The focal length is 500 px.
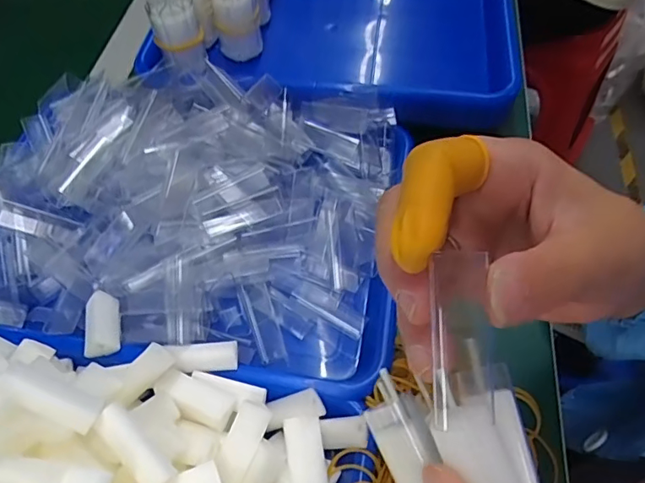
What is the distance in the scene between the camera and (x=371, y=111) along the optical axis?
0.432m

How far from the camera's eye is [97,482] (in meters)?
0.207

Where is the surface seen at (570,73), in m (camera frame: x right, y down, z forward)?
(0.572, -0.386, 1.205)

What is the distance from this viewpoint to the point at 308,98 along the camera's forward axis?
1.402 ft

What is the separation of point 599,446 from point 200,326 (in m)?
0.283

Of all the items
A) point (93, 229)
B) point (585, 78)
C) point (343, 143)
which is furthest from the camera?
point (585, 78)

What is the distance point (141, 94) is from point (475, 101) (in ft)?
0.885

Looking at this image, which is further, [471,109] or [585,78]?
[585,78]

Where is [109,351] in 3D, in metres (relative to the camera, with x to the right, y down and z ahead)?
(-0.132, 0.068, 0.301)

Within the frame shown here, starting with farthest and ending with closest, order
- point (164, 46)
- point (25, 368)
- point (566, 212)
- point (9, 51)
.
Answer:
point (9, 51)
point (164, 46)
point (25, 368)
point (566, 212)

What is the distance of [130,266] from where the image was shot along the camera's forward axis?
13.86 inches

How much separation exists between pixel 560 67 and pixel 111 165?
1123mm

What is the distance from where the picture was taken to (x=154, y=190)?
35.4cm

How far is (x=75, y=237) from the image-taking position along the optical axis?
35.3 centimetres

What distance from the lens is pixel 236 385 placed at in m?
0.287

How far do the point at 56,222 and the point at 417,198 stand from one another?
0.297m

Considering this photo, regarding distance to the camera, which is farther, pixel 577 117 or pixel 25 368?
pixel 577 117

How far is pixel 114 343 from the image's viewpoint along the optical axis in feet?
0.991

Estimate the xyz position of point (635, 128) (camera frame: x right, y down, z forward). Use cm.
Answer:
(97.4, -34.7, 161.7)

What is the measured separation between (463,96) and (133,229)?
28.2 cm

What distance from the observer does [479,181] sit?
178mm

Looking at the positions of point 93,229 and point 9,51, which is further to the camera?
point 9,51
